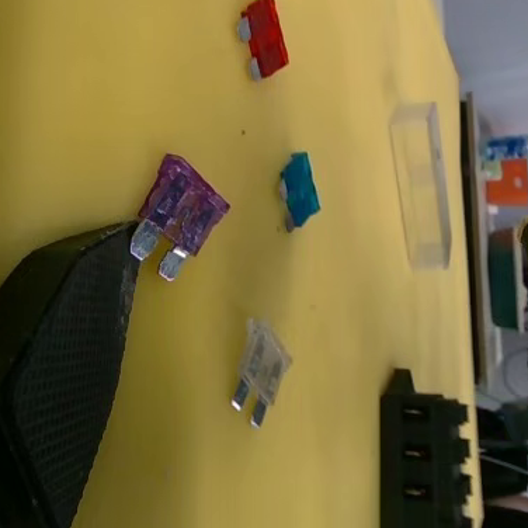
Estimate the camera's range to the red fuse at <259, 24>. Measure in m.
0.145 meters.
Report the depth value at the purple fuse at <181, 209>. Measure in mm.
107 millimeters.
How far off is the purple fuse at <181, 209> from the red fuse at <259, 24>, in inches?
2.4 inches.
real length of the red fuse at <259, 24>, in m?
0.020 meters.
